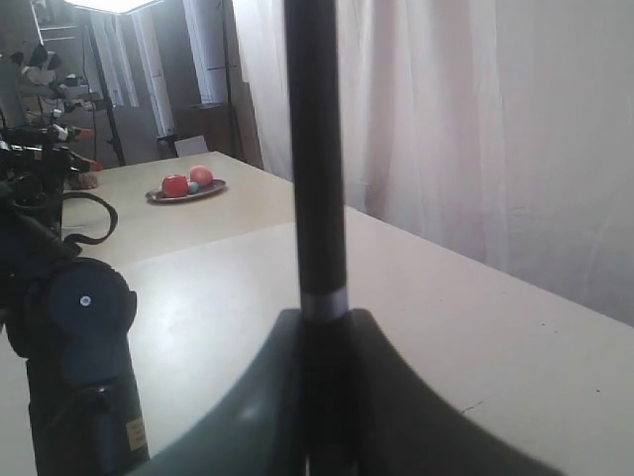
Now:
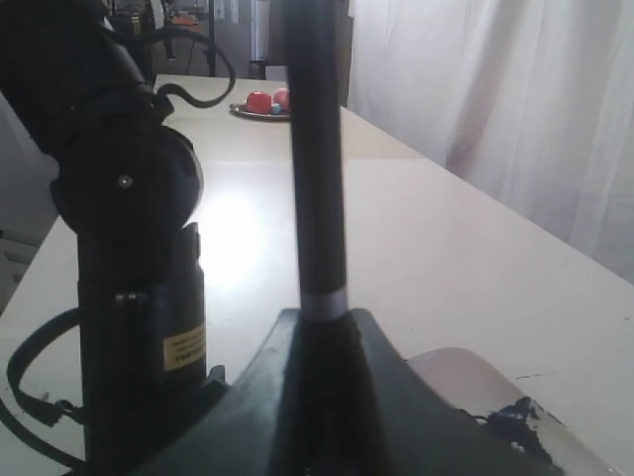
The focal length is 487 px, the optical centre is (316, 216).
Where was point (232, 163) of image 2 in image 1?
[160, 257]
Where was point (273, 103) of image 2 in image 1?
[190, 182]
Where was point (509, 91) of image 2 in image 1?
[401, 133]
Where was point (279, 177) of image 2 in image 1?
[210, 260]
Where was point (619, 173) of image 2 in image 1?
[509, 189]
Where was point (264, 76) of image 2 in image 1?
[175, 153]
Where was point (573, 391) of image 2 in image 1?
[514, 410]
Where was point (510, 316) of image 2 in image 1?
[448, 350]
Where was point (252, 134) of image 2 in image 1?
[174, 220]
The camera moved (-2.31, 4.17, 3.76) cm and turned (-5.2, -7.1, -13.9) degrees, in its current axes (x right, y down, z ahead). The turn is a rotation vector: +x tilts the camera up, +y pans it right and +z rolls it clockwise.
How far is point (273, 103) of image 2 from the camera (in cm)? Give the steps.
Match in image 1: (190, 182)
Lens distortion: small
Corrected for the turn = (190, 182) rotated by (5.2, 7.1, 13.9) degrees = (268, 117)
Disparity in y = 117 - 103 = 14 px
Pixels from centre = 117 - 216 = -99 px
Depth = (focal length × move down - pixels from centre × move ahead) / disparity = (487 × 4.17 - (-99) × 3.76) / 14 = (2030.79 - (-372.24)) / 14 = 2403.03 / 14 = 171.6 cm
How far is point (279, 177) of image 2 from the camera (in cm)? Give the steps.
Match in image 1: (210, 260)
Lens distortion: small
Corrected for the turn = (210, 260) rotated by (5.2, 7.1, 13.9) degrees = (269, 197)
Disparity in y = 197 - 177 = 20 px
Pixels from centre = 197 - 216 = -19 px
Depth = (focal length × move down - pixels from centre × move ahead) / disparity = (487 × 4.17 - (-19) × 3.76) / 20 = (2030.79 - (-71.44)) / 20 = 2102.23 / 20 = 105.1 cm
